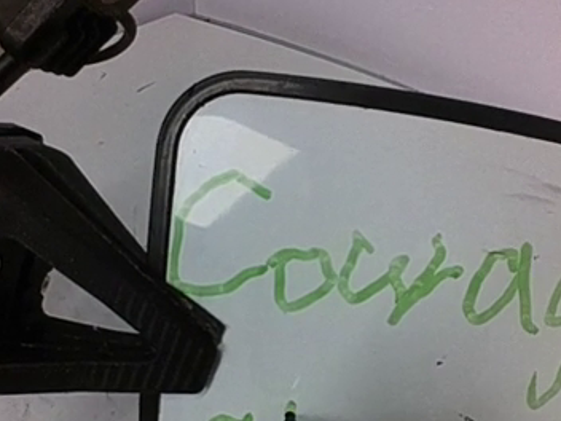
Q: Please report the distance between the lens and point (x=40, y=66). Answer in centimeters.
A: 13.5
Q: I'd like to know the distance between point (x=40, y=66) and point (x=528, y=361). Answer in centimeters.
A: 15.1
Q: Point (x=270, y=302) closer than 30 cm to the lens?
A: yep
